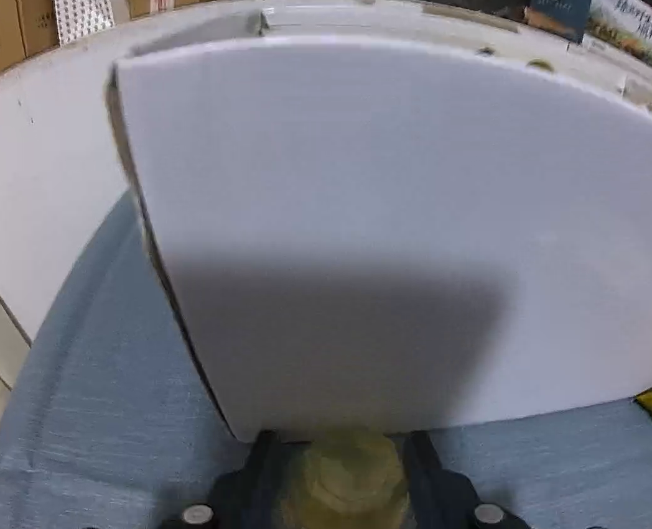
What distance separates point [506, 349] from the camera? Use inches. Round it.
I'd estimate 4 inches.

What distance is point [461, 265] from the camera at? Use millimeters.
69 millimeters or so.

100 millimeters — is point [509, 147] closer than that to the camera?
yes

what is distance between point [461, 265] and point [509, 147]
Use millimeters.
Estimated: 25 millimeters.

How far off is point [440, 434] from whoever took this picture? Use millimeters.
Roughly 123 millimeters from the viewpoint.

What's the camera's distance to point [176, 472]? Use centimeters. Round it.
Its depth is about 11 centimeters.

